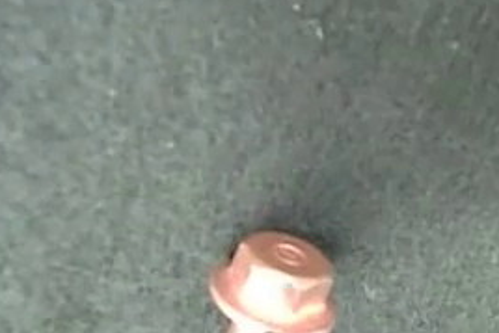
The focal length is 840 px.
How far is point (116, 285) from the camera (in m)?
0.140
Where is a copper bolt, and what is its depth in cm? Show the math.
Position in the image: (272, 289)
Opposite edges: (211, 295), (334, 295)
Apparent span = 334 - 211 = 123 px
Physical span ≈ 2.0 cm
Depth = focal length × physical span / apparent span = 840 × 2.0 / 123 = 13.7 cm
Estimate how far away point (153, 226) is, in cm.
13.6
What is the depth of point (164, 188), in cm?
13.4
